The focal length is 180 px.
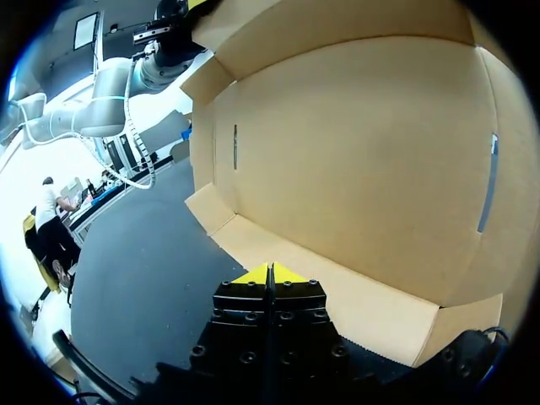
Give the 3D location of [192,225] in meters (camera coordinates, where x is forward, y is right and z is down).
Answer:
(0.185, -0.089, 0.026)

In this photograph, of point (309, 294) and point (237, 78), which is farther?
point (237, 78)

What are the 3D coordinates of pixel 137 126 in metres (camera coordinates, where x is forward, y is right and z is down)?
(2.142, -2.240, -1.266)

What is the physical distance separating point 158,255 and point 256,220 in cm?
11.0

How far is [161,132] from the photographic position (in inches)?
91.11

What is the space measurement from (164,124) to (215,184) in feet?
10.025

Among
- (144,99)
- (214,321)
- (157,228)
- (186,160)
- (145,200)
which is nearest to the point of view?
(214,321)

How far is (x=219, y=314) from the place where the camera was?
68 millimetres

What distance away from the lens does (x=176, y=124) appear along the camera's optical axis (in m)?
2.466

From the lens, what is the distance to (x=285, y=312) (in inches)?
2.67

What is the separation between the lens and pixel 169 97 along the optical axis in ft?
7.900

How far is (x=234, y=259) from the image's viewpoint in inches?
5.12

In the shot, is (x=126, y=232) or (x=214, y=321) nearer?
(x=214, y=321)

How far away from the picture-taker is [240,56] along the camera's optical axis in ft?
0.360

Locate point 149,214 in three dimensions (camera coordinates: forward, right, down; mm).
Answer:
(242, -201, 20)

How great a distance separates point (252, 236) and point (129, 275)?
0.462 ft

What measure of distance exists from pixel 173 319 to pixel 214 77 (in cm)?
20.8

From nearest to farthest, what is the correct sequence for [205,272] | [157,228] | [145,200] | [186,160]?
[205,272]
[157,228]
[145,200]
[186,160]

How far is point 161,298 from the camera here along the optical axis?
0.339 feet

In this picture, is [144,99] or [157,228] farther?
[144,99]

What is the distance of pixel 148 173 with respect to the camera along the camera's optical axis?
103.1 centimetres

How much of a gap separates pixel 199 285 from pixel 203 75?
18.5cm

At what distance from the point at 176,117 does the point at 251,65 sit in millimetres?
3169
